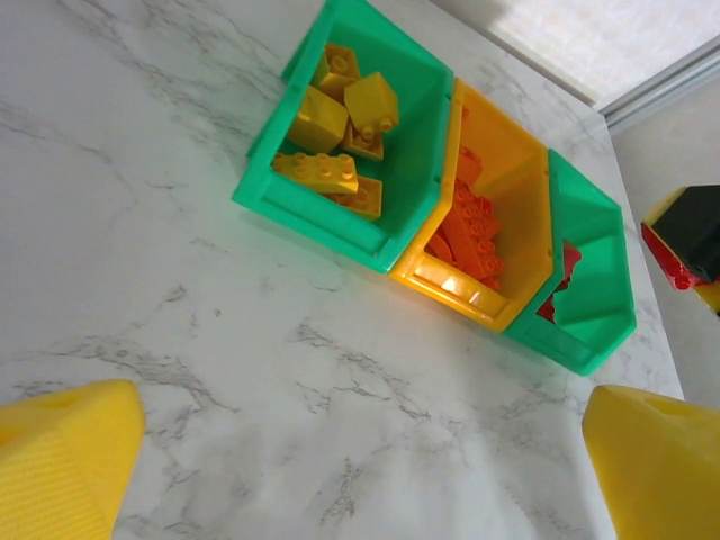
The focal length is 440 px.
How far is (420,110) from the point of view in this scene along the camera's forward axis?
1.212 ft

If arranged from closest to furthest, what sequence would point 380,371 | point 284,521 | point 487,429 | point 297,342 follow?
point 284,521 < point 297,342 < point 380,371 < point 487,429

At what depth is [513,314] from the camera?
14.10 inches

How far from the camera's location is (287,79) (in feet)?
1.187

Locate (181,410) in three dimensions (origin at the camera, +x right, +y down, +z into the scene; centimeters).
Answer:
(-9.8, 7.9, 24.3)

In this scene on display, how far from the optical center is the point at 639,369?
1.744ft

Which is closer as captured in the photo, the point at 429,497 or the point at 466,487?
the point at 429,497

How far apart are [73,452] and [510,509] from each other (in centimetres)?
36.0

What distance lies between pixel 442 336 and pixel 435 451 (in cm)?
9.1

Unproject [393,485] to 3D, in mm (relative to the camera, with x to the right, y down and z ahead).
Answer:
(24, 148, 298)

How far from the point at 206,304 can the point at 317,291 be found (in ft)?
0.261

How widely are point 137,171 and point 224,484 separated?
0.634 ft

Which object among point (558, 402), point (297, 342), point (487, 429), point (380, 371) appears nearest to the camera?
point (297, 342)

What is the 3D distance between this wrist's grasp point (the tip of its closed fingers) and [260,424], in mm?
190

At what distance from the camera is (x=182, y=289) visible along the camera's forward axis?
0.265m

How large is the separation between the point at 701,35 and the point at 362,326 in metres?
0.703

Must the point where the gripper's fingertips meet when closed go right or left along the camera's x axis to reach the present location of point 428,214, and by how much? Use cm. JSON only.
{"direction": "right", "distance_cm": 4.6}

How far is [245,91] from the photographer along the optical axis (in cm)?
34.0

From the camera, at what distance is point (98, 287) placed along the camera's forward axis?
240 mm

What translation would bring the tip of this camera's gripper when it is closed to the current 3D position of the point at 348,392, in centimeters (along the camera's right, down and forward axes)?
(-0.8, 5.6, 20.8)

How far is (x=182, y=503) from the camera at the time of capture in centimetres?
22.8

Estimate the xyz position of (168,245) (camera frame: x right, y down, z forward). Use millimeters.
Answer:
(-116, -14, 268)

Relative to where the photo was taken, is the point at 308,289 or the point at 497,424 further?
the point at 497,424

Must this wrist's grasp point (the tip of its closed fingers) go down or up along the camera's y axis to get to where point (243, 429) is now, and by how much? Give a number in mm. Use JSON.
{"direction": "down", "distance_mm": 65}

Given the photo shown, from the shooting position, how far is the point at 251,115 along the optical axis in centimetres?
33.6

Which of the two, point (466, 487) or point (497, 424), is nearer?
point (466, 487)

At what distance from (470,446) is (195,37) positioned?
0.380 meters
